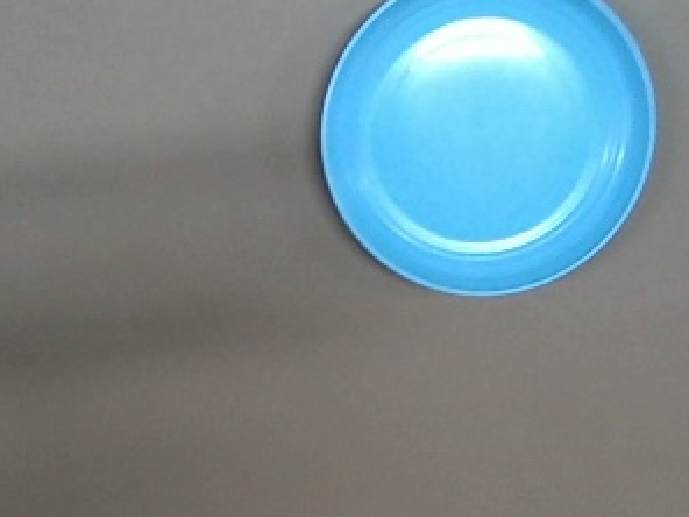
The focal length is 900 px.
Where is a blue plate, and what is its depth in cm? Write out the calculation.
Position in the image: (487, 131)
Edge pixels: (322, 129), (655, 129)
Size in pixels = 655 - 322 = 333 px
Actual size ≈ 19.5 cm
Distance = focal length · actual size / size in pixels = 900 · 19.5 / 333 = 52.7 cm
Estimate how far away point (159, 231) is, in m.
0.570
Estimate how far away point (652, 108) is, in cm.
52.1
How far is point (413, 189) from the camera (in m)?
0.553
